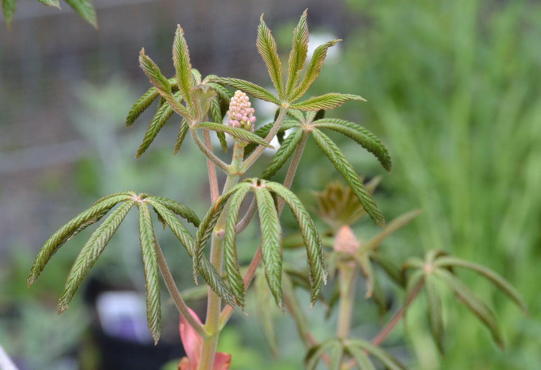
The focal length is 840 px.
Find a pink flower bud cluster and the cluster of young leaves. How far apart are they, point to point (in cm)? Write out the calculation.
Pink flower bud cluster: pixel (241, 112), depth ≈ 47.5 cm
Cluster of young leaves: pixel (107, 233), depth ≈ 47.4 cm
Difference in the image plane ≈ 10.3 cm
Depth difference = 47.5 - 47.4 = 0.1 cm
Straight-line distance = sqrt(difference in the image plane^2 + depth difference^2) = sqrt(10.3^2 + 0.1^2) = 10.3 cm
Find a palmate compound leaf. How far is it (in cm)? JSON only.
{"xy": [150, 271], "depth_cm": 46.1}
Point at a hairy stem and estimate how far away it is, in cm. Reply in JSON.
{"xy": [177, 294], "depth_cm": 49.2}
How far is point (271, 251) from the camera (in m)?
0.445
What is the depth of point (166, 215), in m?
0.477
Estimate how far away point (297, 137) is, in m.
0.506
